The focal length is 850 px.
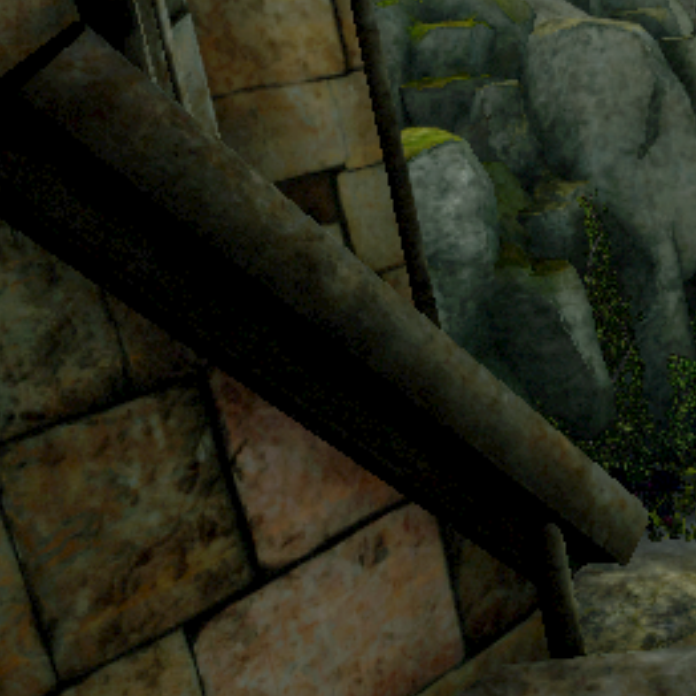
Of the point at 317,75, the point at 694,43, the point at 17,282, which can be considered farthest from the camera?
the point at 694,43

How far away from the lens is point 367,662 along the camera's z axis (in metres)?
2.06

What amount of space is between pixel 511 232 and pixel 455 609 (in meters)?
13.0

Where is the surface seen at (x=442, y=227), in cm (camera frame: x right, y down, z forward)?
(158, -200, 1359)

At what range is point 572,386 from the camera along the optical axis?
553 inches

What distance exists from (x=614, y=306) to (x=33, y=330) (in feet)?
47.2

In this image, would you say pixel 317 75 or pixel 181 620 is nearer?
pixel 181 620

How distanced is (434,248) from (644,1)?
17.2 metres

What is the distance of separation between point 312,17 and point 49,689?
2.94m

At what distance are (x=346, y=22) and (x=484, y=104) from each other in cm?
1278

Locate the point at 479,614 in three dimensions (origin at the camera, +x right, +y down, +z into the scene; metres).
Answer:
(0.34, 0.64, 2.20)

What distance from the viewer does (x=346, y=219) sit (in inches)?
158

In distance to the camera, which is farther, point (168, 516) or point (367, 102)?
point (367, 102)

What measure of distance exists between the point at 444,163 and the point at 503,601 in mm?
11854

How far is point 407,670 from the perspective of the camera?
2.12 metres

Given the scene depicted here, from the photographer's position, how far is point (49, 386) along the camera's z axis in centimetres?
163

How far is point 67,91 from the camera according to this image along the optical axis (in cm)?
145

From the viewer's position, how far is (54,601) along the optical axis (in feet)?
5.59

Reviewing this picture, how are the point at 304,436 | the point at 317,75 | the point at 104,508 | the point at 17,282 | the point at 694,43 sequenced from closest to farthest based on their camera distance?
1. the point at 17,282
2. the point at 104,508
3. the point at 304,436
4. the point at 317,75
5. the point at 694,43

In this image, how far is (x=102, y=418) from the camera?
1.69 m

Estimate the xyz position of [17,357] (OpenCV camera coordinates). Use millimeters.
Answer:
(-550, -1, 1601)

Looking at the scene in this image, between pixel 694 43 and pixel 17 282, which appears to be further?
pixel 694 43

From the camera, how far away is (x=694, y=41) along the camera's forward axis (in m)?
14.6
